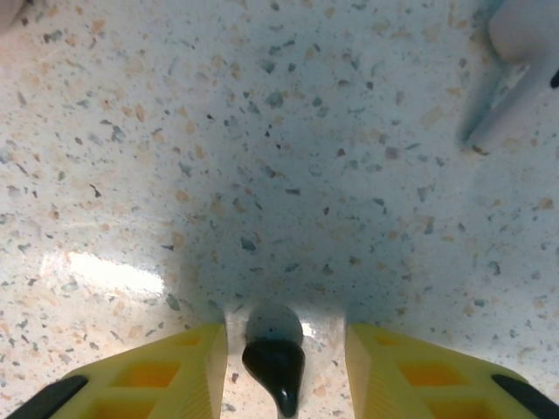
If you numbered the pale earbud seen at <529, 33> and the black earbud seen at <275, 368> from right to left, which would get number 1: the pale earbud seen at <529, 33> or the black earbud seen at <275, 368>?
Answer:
The pale earbud
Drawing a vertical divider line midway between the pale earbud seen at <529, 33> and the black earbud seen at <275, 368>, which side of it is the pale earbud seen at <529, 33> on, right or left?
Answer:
Right
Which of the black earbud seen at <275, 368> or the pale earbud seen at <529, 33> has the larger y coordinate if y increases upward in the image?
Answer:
The pale earbud
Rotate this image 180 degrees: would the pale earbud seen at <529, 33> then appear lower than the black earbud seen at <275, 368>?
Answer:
Yes
